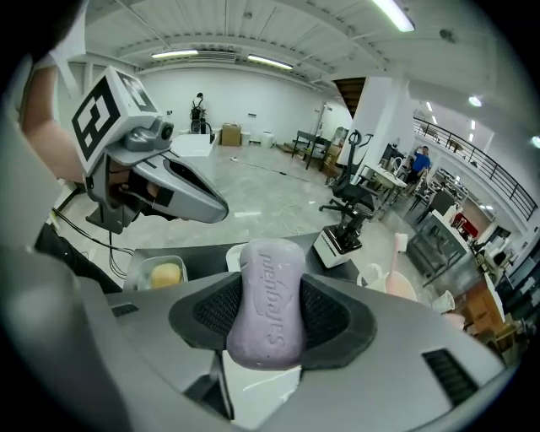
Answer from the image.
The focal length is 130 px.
Q1. Range to the yellow rounded block at (166, 274) (cm)? A rough figure will do. Don't use digits.
A1. fifteen centimetres

Q2. How far away does the surface at (229, 118) sit from the point where this was shot (cm)? A rough figure will do. Don't use digits.
A2. three hundred eighty-four centimetres

Q3. Which would the camera see as farther away: the surface at (214, 132) or the surface at (288, 167)?
A3. the surface at (214, 132)

Q4. Guess how far the surface at (300, 98) is from the lens. (Unit: cm) A rough figure will do. Don't use digits.
A4. three hundred seventy-nine centimetres

Q5. The surface at (321, 139) — depth (cm)? A rough figure will do. Don't use digits.
A5. two hundred eighty-one centimetres

Q6. What's the depth of the surface at (283, 105) in this frame (cm)? A rough figure will do. Don't use digits.
A6. three hundred ninety centimetres

